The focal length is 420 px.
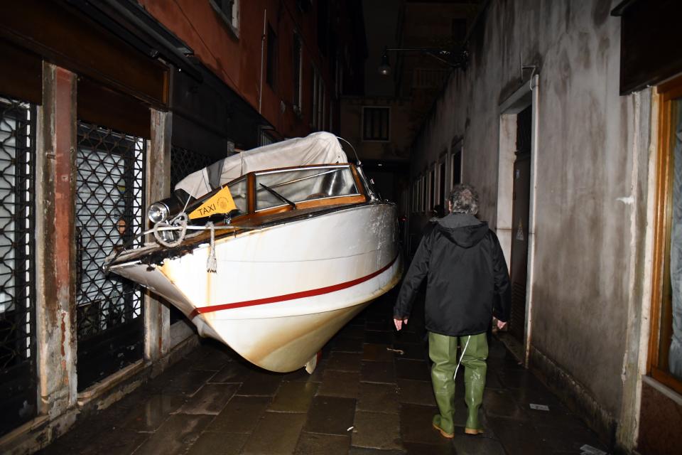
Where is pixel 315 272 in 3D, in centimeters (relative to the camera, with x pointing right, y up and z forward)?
(-20, -36, 342)

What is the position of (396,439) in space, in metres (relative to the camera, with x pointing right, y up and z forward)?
(0.40, -1.53, 3.05)

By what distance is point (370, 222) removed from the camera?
4.10 meters

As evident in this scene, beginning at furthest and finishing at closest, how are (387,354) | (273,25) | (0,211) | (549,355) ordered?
(273,25), (387,354), (549,355), (0,211)

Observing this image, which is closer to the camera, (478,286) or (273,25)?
(478,286)

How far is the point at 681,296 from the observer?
8.14 ft

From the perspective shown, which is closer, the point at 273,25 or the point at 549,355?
the point at 549,355

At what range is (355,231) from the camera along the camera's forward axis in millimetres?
3803

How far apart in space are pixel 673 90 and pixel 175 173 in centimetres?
438

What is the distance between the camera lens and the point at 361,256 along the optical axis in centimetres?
404

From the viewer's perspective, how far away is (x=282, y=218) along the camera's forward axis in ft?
10.7

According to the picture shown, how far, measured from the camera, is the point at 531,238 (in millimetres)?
4367

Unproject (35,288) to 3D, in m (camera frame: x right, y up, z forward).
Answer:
(-2.12, -0.43, 2.94)

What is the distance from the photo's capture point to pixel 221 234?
10.2 feet

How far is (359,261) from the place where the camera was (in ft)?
13.2

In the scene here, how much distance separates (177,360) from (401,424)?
8.87 ft

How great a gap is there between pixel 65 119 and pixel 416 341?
178 inches

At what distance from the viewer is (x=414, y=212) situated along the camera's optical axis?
1650cm

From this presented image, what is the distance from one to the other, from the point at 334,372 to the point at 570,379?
2170mm

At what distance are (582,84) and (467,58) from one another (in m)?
4.46

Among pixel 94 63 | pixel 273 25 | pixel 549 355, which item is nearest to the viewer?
pixel 94 63

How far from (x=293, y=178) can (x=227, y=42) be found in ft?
9.83

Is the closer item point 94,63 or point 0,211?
point 0,211
